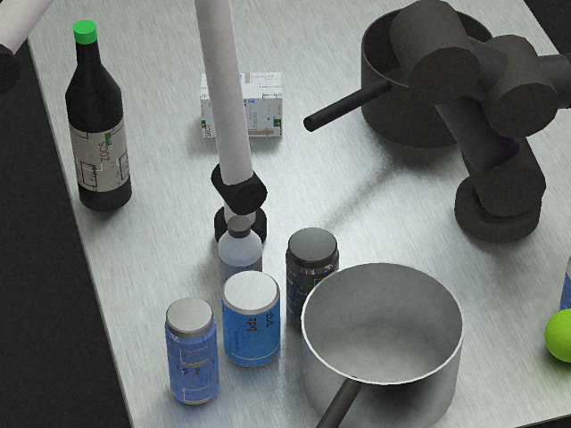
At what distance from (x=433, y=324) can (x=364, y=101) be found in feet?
1.20

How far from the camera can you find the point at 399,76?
2312mm

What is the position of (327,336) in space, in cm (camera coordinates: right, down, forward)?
(5.5, 16.0, 193.5)

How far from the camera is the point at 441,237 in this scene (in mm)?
2068

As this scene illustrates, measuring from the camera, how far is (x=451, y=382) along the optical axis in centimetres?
180.9

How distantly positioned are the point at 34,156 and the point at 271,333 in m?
1.67

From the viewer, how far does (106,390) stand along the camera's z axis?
2.93 meters

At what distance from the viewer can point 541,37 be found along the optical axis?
2385 mm

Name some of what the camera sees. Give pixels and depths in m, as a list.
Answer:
- jar (192, 350): 1.782 m

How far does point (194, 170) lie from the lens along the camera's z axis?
2168 millimetres

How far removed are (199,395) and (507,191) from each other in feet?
1.66

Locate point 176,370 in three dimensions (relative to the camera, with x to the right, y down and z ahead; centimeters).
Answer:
(-13.4, 19.2, 181.8)

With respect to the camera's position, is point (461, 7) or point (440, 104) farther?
point (461, 7)

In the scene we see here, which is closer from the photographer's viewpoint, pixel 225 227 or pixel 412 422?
pixel 412 422

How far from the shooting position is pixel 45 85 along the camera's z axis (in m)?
2.31

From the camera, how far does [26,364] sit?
2979 millimetres

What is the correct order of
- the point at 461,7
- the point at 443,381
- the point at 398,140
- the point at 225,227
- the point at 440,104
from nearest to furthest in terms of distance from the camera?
the point at 443,381
the point at 440,104
the point at 225,227
the point at 398,140
the point at 461,7

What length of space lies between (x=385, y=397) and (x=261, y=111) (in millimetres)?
585
